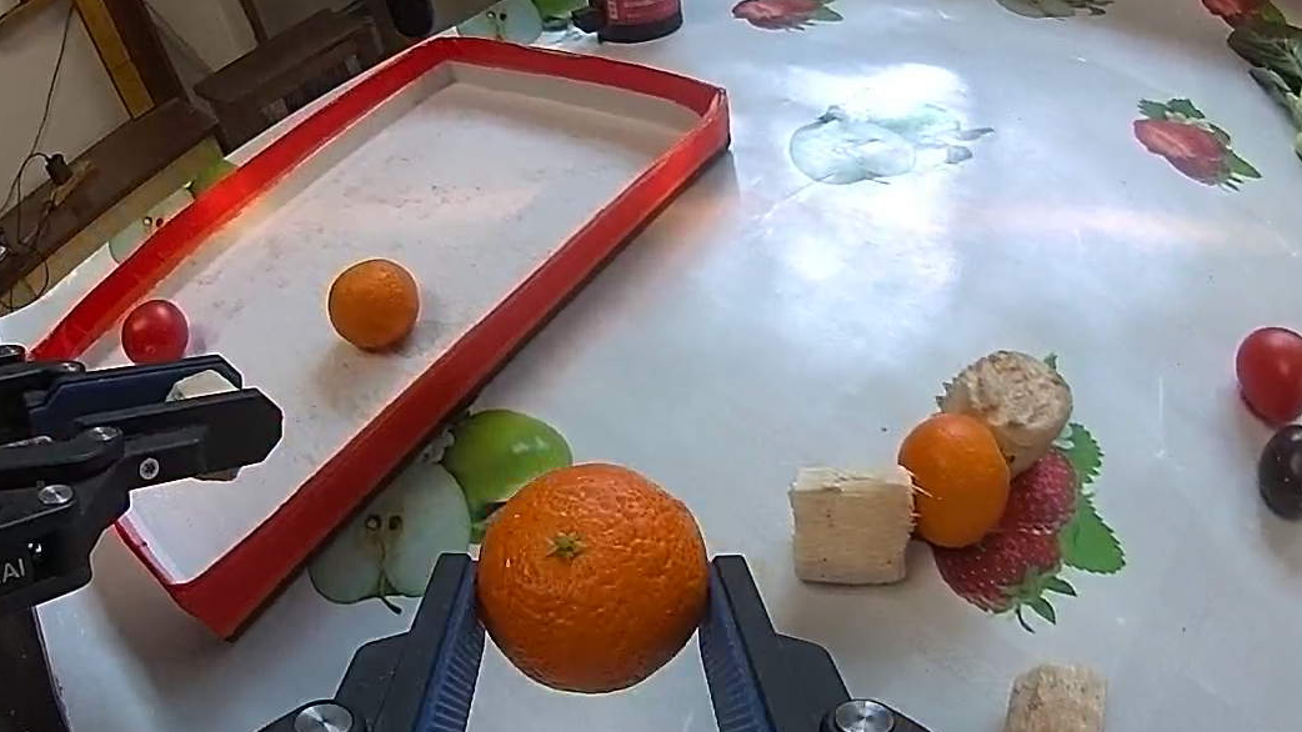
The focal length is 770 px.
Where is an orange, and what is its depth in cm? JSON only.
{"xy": [590, 568], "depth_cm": 10.4}
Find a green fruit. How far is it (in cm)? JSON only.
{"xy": [500, 451], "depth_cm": 24.9}
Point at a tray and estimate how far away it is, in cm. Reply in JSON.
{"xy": [500, 169], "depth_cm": 35.9}
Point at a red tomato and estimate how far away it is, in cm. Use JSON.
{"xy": [153, 332], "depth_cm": 29.3}
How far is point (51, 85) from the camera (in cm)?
158.7
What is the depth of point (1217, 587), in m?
0.16
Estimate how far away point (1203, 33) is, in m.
0.36
